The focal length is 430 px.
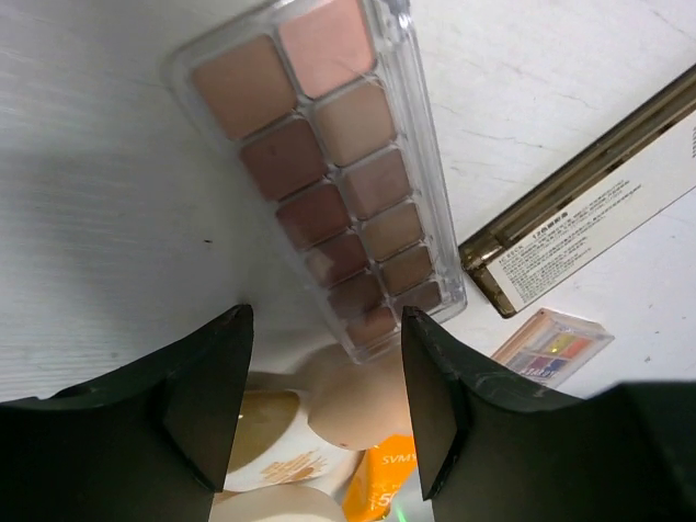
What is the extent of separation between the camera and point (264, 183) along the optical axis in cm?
11.7

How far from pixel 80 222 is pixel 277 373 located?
9.9 cm

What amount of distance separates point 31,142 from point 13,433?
72mm

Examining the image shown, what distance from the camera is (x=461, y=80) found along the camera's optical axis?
0.120m

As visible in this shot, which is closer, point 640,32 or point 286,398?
point 640,32

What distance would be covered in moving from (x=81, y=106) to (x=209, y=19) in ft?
0.110

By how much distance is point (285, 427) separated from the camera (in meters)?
0.170

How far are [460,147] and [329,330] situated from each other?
84 millimetres

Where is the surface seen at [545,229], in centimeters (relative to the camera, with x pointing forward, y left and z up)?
(16.1, -7.4, 1.2)

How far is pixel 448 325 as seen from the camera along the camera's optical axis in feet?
0.664

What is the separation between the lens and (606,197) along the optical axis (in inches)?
6.38

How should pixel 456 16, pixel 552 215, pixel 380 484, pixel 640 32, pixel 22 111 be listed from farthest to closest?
pixel 380 484 > pixel 552 215 > pixel 640 32 > pixel 456 16 > pixel 22 111

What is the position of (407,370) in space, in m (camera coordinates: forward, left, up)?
(0.134, -0.018, -0.034)

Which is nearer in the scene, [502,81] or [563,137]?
[502,81]

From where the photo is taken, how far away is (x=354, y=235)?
0.139 metres

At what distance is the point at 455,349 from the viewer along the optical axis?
4.01 inches

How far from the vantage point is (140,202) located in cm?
11.0

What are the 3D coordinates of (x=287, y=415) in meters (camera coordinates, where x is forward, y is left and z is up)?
(0.170, 0.024, -0.061)

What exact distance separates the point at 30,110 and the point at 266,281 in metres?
0.078

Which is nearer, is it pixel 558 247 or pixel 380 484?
pixel 558 247

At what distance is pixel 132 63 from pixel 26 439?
0.247 ft

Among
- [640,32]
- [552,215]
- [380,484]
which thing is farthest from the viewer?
[380,484]

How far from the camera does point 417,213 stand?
0.473 feet
